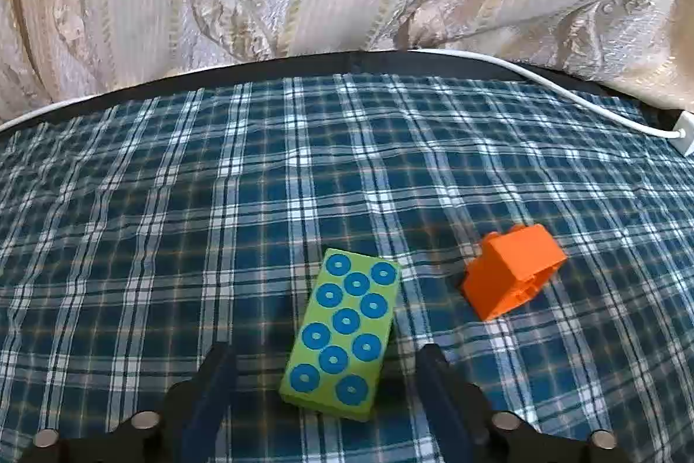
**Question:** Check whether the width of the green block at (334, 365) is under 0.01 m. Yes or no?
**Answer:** No

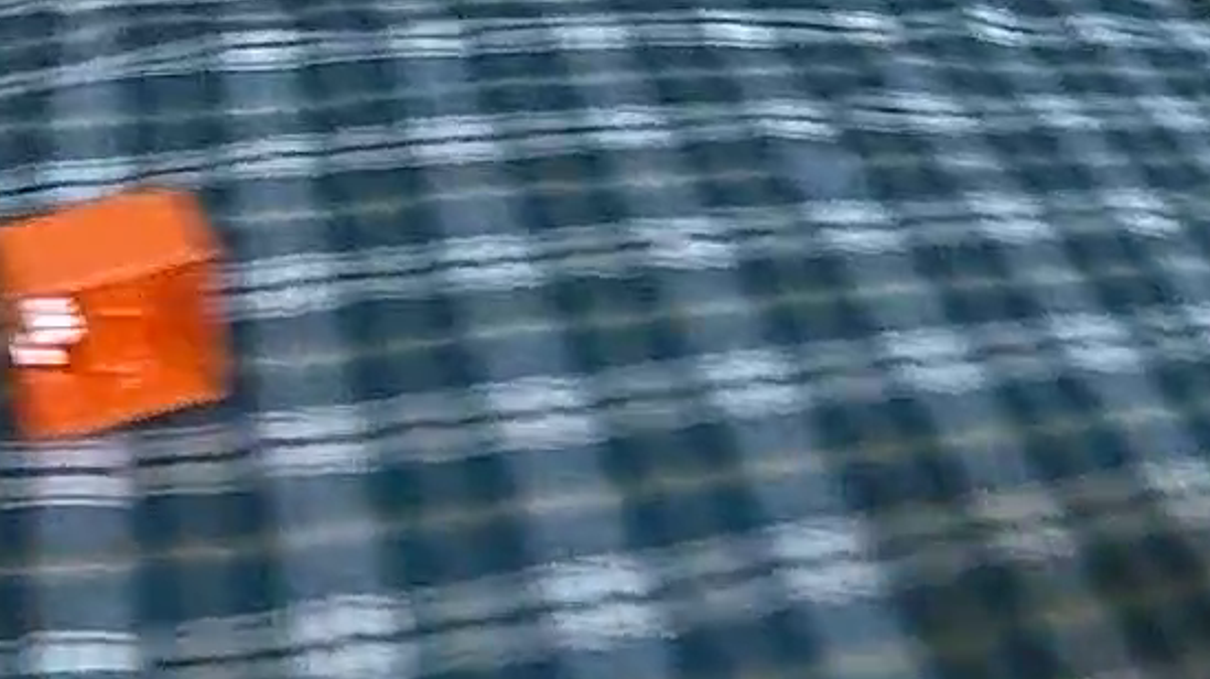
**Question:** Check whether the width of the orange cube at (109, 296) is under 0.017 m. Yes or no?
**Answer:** No

